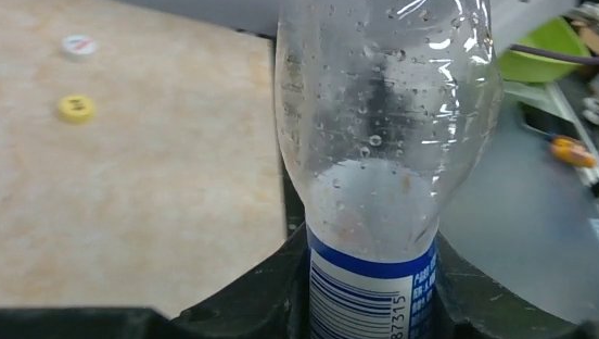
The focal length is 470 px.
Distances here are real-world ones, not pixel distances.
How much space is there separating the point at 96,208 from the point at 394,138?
0.423 meters

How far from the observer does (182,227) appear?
474 mm

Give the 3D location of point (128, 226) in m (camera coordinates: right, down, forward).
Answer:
(-0.155, 0.053, 0.459)

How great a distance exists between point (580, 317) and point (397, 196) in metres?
0.607

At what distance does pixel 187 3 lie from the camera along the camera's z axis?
72.4 centimetres

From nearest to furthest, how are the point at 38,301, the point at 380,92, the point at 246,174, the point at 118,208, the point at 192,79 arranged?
1. the point at 380,92
2. the point at 38,301
3. the point at 118,208
4. the point at 246,174
5. the point at 192,79

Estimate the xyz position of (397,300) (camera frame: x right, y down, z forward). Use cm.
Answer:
(2.0, 2.6, 9.3)

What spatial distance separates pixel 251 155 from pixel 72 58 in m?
0.222

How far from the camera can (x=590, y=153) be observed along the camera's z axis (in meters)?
0.763

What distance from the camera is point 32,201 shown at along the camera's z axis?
0.446 m

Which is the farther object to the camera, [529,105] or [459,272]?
[529,105]

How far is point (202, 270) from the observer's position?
0.454 m

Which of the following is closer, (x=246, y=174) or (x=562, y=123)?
(x=246, y=174)

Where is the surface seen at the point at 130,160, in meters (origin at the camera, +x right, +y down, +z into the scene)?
(-0.168, -0.009, 0.504)

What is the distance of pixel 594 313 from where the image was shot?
1.870 feet

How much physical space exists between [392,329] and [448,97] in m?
0.048

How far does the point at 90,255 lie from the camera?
0.432 metres

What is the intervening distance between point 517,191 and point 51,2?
2.197 ft

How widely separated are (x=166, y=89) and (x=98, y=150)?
11.8 centimetres

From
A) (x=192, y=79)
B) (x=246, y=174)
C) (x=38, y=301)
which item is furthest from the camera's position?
(x=192, y=79)

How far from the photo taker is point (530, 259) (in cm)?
59.5

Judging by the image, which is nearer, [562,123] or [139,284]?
[139,284]

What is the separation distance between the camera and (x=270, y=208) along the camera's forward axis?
0.522 metres
